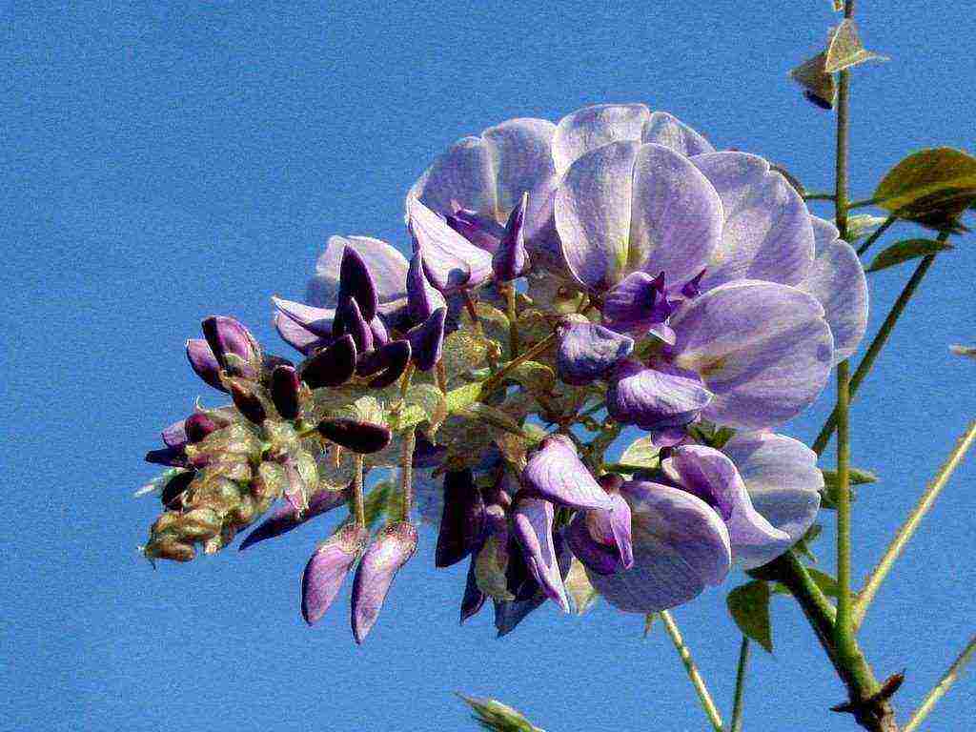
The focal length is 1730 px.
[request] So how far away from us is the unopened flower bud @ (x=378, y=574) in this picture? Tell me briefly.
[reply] Its depth is about 22.7 cm.
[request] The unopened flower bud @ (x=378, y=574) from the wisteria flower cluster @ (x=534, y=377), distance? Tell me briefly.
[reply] Estimated: 3.6 cm.
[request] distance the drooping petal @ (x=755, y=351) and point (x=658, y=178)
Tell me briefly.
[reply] Looks like 2.8 cm.
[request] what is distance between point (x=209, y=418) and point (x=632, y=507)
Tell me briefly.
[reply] It comes to 6.1 cm.
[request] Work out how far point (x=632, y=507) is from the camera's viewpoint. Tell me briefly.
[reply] I'd say 24.1 cm.
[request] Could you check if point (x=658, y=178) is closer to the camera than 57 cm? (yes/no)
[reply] yes
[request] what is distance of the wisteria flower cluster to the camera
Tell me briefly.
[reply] Depth: 24.0 cm.
